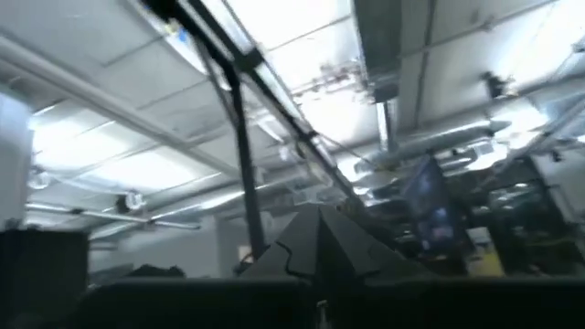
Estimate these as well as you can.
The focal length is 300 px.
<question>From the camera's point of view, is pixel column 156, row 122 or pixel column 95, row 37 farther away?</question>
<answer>pixel column 156, row 122</answer>
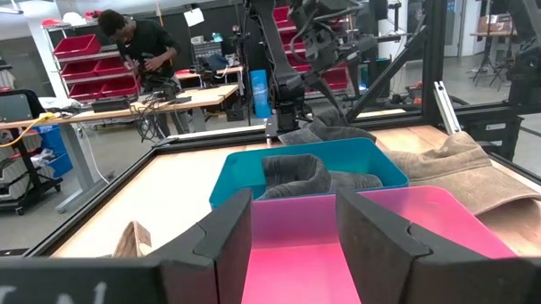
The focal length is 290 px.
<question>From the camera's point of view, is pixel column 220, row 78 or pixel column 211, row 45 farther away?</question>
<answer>pixel column 211, row 45</answer>
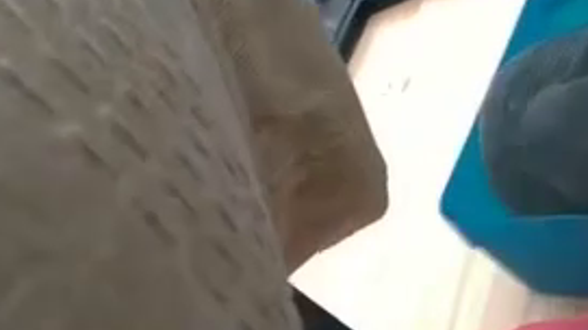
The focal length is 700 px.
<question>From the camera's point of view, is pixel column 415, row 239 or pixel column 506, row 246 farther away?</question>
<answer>pixel column 415, row 239</answer>
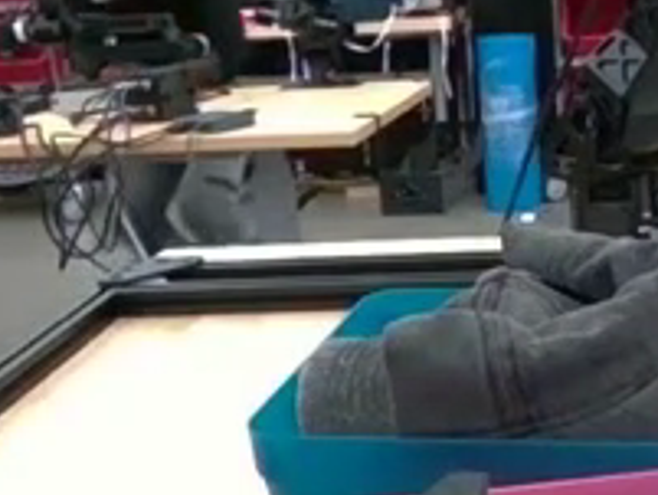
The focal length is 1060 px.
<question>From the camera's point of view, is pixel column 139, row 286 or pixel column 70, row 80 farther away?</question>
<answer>pixel column 70, row 80</answer>
